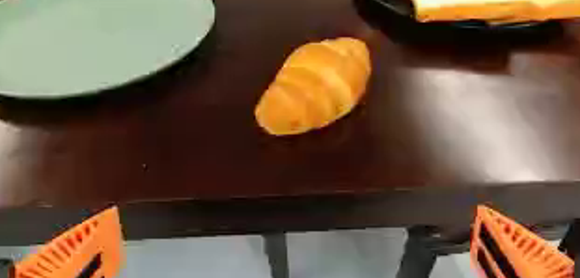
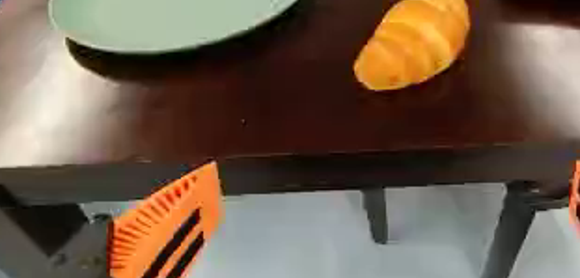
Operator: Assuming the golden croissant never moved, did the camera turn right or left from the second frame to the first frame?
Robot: Right
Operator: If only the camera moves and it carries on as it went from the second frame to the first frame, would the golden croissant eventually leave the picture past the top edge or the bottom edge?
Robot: The bottom edge
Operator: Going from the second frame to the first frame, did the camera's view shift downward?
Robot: No
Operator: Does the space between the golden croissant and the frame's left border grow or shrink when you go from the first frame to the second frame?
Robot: Grow
